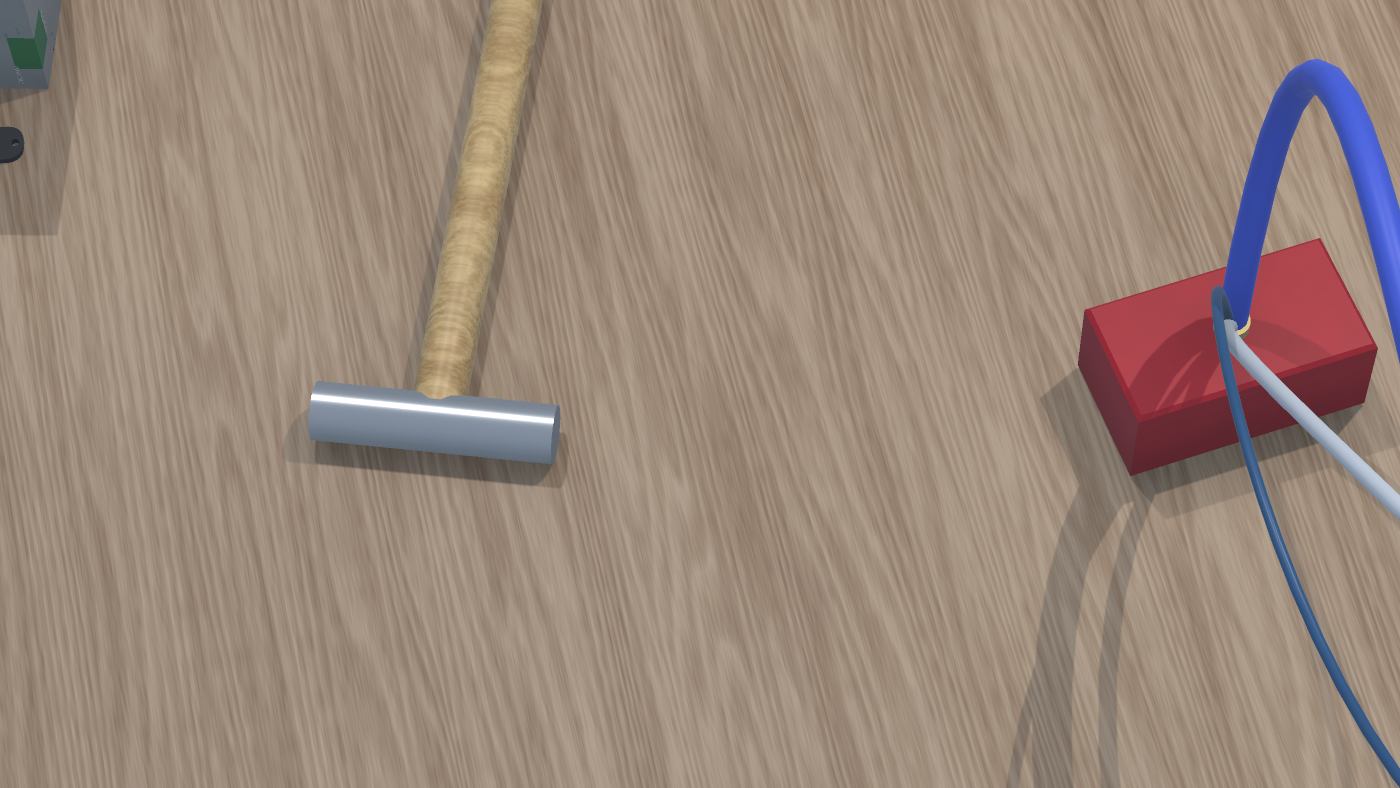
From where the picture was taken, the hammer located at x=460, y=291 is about 1.69 meters away.
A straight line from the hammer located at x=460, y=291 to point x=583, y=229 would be 0.08 meters long.
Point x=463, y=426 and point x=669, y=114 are 0.21 meters apart.
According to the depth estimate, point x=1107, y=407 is 1.66 meters from the camera.
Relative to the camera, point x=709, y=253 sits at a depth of 1.73 meters.
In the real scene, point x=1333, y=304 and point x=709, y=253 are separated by 0.29 meters, point to point.
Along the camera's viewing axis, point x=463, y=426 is 1.65 meters out.
